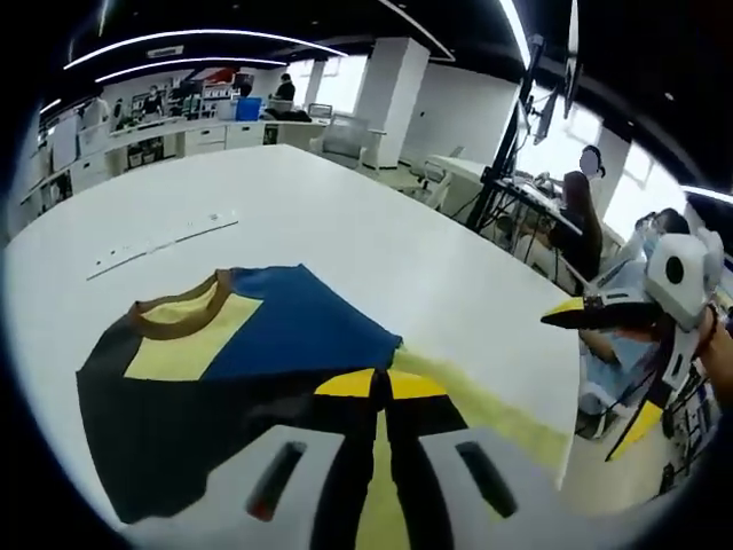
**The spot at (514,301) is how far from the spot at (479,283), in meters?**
Approximately 0.071 metres.

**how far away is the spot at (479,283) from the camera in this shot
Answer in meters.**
Approximately 0.368 metres.

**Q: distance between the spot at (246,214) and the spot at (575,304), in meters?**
Approximately 0.467 metres.

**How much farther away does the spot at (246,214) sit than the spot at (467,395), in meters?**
Approximately 0.168 metres.

